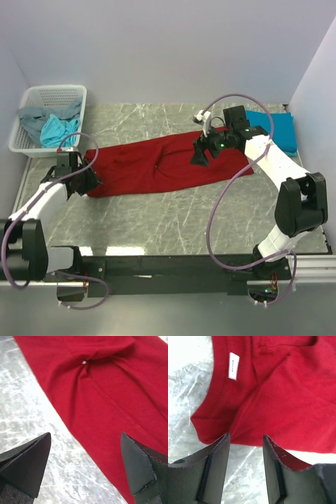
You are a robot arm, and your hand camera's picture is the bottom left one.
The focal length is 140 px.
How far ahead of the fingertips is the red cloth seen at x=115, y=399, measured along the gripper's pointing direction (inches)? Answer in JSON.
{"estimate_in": 5.2}
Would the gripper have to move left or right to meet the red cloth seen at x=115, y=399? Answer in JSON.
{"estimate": "right"}
